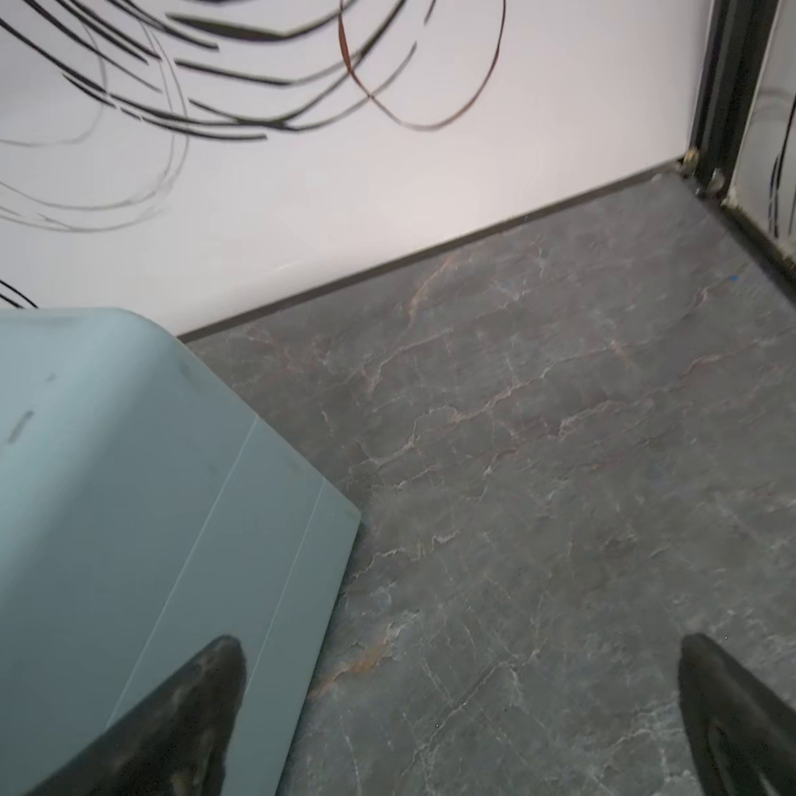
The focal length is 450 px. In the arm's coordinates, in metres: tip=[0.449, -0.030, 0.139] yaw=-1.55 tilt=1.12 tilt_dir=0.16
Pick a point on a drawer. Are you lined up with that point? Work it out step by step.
Drawer: at (12, 517)
Spot straight below the gripper: (541, 701)
Error right in the image ≈ -0.103 m
Error up in the image ≈ 0.024 m
Image right, in the arm's axes = (cos(yaw), sin(yaw)) = (cos(-1.55), sin(-1.55)) = (0.021, -1.000)
Image up, in the arm's axes = (-sin(yaw), cos(yaw)) = (1.000, 0.021)
Move = error right × image right + error up × image up = -0.103 × (0.021, -1.000) + 0.024 × (1.000, 0.021) = (0.022, 0.104) m
Target = tip + move = (0.449, -0.030) + (0.022, 0.104) = (0.471, 0.074) m
Length of the move = √(0.022² + 0.104²) = 0.106 m
Lined up (within 0.02 m)? 0.106 ≥ 0.02, so no
